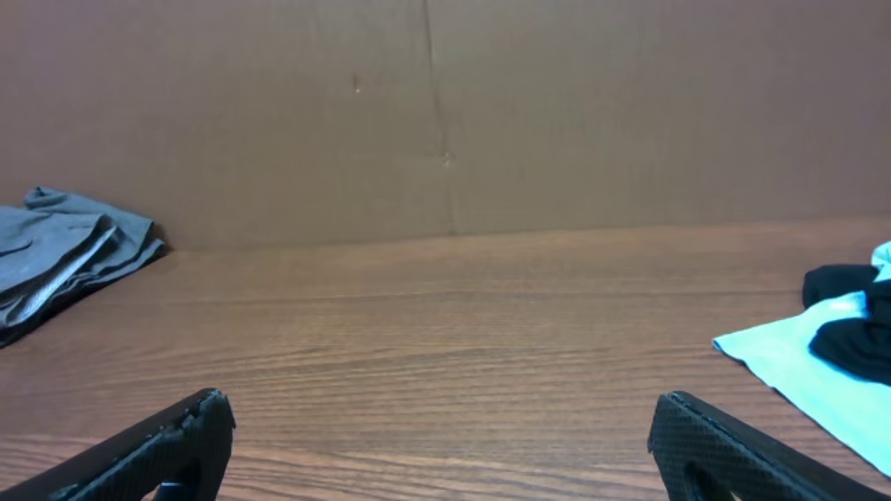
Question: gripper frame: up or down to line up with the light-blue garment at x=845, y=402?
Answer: down

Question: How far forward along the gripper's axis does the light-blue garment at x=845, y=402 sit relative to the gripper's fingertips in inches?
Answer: 6.3 inches

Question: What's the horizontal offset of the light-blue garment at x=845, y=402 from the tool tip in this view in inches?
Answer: right by 10.6 inches

